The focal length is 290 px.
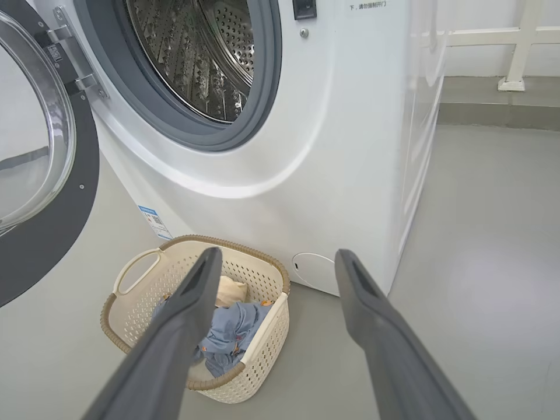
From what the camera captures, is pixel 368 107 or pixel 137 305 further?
pixel 137 305

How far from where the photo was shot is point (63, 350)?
53.9 centimetres

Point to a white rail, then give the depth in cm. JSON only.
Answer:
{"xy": [520, 49], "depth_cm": 82.4}

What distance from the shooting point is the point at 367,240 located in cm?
37.8

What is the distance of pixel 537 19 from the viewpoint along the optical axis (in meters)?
0.768

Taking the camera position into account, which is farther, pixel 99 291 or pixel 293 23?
pixel 99 291

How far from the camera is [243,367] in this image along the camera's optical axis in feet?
1.039

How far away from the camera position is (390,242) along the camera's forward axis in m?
0.367

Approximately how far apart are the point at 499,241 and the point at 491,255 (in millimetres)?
45

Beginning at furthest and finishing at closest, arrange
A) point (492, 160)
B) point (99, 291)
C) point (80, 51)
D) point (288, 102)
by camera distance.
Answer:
point (492, 160)
point (99, 291)
point (80, 51)
point (288, 102)

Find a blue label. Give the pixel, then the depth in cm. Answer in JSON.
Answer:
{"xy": [153, 219], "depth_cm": 66.9}

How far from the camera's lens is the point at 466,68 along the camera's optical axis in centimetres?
96.6

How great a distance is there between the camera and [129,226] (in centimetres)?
83.0

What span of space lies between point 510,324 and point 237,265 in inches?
17.14

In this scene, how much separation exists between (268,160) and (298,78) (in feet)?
0.397

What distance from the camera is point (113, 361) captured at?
0.503 m

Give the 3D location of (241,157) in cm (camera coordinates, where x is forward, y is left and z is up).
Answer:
(41.6, 5.6, 7.5)

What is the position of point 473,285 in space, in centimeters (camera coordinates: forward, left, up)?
(50.1, -33.3, -13.0)

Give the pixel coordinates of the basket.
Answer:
(130, 345)

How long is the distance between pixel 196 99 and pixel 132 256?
0.433 m
